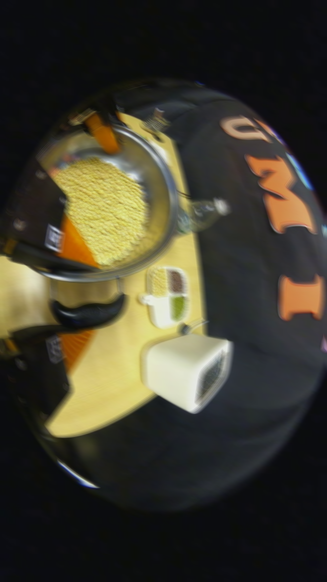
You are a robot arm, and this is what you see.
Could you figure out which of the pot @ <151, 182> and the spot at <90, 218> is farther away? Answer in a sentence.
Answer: Of the pot @ <151, 182> and the spot at <90, 218>, the more remote from the camera is the pot @ <151, 182>.
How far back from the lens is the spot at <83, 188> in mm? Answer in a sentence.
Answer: Along the camera's viewing axis, the spot at <83, 188> is 145 millimeters out.
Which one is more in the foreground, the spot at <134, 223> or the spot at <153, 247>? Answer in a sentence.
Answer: Between the spot at <153, 247> and the spot at <134, 223>, the nearer to the camera turns out to be the spot at <153, 247>.
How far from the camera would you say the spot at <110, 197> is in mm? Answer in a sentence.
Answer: The camera depth at the spot at <110, 197> is 179 millimeters.
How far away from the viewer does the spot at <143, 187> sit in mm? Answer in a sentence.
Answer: Looking through the camera, the spot at <143, 187> is about 216 millimeters away.
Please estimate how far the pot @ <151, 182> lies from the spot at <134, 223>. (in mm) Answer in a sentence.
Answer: Measured in 3D, the distance from the pot @ <151, 182> to the spot at <134, 223> is 91 millimeters.
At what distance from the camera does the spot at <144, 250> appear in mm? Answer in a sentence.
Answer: The camera sees the spot at <144, 250> at a depth of 186 millimeters.
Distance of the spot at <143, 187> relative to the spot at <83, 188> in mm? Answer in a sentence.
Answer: The estimated distance from the spot at <143, 187> to the spot at <83, 188> is 123 millimeters.
